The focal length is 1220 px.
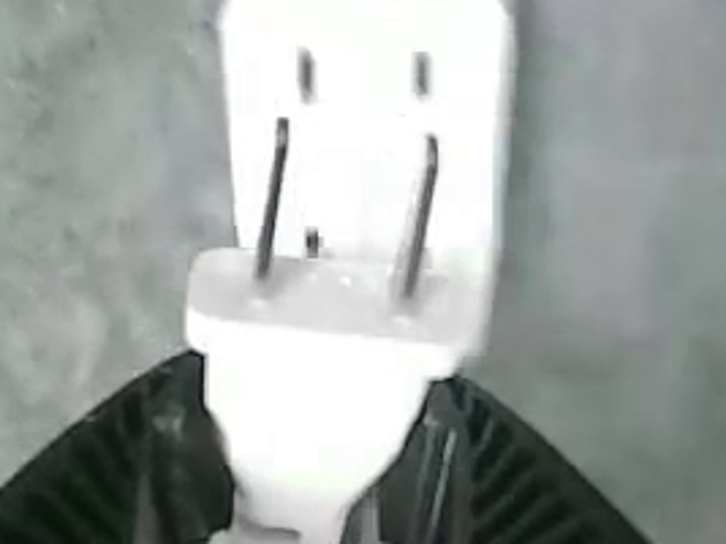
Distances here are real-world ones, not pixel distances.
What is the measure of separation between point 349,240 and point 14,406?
2.71 inches

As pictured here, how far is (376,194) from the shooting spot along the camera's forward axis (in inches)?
5.28

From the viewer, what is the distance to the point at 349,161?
0.133m

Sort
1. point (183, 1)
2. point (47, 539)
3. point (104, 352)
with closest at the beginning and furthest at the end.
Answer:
point (47, 539), point (183, 1), point (104, 352)

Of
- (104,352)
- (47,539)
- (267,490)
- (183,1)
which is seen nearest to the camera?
(47,539)

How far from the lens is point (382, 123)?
5.16 inches

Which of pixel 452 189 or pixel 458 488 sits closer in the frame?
pixel 458 488

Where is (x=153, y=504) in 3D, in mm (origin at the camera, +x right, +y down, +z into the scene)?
(-19, 21, 111)

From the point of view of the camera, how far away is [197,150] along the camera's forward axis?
0.157m

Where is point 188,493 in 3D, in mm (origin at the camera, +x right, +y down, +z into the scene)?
(-16, 21, 118)

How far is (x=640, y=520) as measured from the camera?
0.610 ft

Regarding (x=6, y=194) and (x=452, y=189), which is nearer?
(x=452, y=189)

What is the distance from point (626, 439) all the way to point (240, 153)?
0.078 meters

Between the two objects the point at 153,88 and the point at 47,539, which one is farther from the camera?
the point at 153,88

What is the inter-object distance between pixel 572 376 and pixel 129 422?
7.6 centimetres

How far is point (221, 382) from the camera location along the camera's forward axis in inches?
4.79

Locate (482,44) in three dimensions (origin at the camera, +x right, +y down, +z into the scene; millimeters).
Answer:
(13, -24, 127)

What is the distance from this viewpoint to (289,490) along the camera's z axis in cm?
12.3

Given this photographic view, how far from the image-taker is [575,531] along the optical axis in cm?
10.3

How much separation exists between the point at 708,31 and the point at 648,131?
0.048 ft

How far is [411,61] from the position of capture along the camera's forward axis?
12.8cm

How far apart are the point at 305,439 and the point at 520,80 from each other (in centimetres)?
5.6
